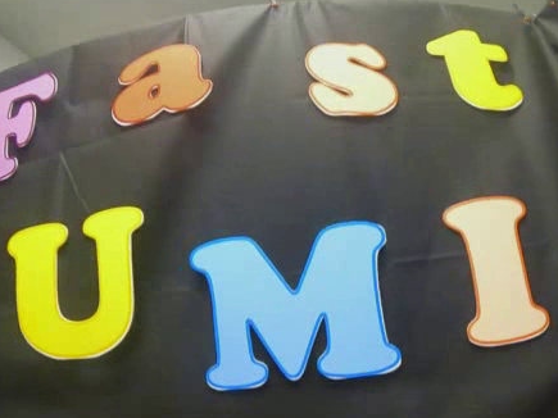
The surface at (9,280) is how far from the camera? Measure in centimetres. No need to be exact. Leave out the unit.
72
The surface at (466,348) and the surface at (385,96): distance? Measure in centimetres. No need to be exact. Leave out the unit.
62
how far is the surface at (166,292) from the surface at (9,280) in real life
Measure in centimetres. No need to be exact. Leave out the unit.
36
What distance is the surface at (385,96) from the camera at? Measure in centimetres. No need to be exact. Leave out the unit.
88
